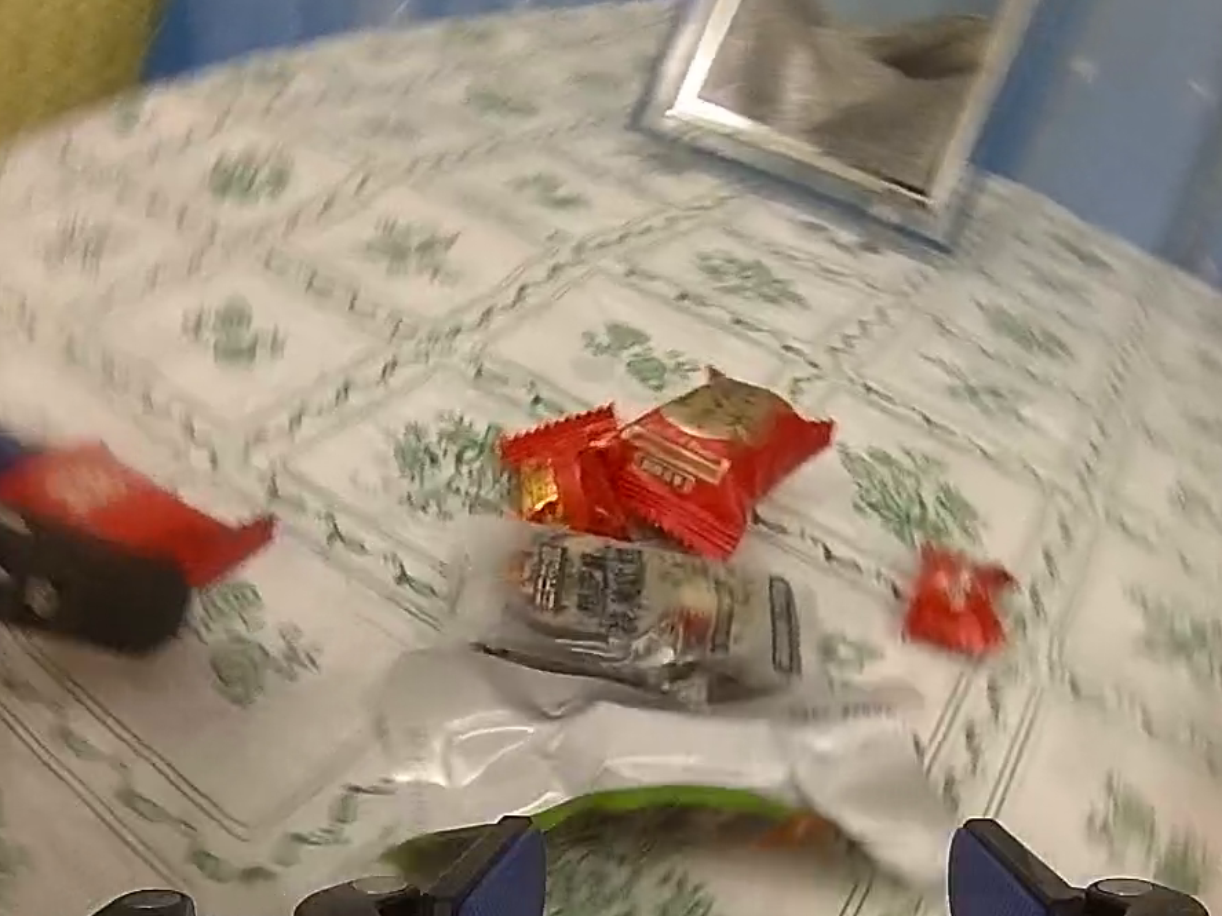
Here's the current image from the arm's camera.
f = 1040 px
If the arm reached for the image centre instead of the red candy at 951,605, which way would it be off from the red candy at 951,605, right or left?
Left

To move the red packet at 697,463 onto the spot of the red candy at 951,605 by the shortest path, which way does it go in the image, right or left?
Right

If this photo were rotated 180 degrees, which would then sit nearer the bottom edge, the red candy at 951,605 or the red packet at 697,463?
The red packet

